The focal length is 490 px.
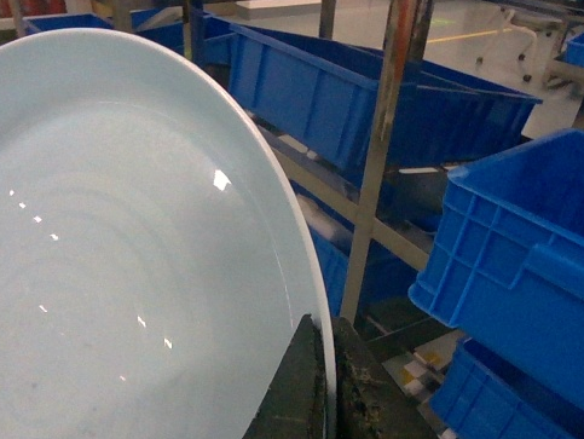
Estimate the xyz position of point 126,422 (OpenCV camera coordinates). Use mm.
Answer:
(-41, 50, 118)

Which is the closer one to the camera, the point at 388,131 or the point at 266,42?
the point at 388,131

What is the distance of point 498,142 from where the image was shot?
1.241 metres

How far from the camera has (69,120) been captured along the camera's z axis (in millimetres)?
141

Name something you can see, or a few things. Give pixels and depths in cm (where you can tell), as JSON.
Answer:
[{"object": "blue tray", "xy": [330, 269]}, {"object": "rack post", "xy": [386, 127], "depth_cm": 72.2}]

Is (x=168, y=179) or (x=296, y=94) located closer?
(x=168, y=179)

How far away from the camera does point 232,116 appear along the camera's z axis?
104mm

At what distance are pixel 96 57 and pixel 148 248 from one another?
2.06 inches

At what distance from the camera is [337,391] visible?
8.3 cm

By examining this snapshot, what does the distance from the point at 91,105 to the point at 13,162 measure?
3.3 centimetres

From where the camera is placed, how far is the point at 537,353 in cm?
48.4

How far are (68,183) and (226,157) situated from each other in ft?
0.182

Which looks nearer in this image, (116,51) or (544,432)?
(116,51)

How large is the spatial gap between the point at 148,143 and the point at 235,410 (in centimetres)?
7.2

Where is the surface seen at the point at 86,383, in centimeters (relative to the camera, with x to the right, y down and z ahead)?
(-5.3, 4.3, 12.4)

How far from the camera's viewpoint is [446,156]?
1091mm

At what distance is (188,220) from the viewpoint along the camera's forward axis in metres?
0.122

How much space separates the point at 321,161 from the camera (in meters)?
0.966
